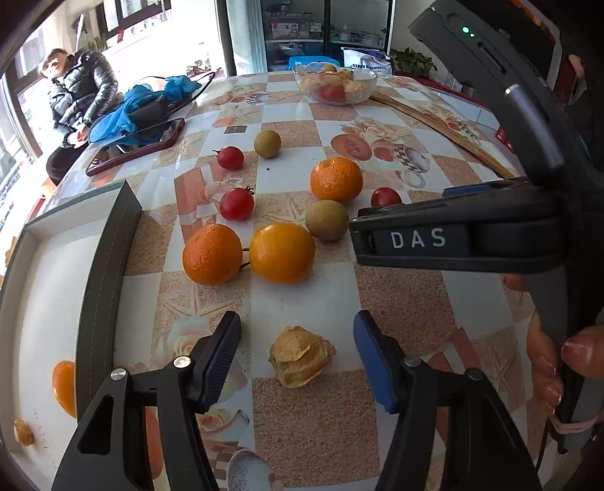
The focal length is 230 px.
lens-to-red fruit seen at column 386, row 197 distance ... 5.8 in
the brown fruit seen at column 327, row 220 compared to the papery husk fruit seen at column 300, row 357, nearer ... the papery husk fruit
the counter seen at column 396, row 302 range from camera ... 5.1 in
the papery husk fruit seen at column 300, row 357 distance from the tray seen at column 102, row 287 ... 5.1 in
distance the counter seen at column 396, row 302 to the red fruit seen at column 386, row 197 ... 2.8 in
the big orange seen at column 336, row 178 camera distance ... 5.7 in
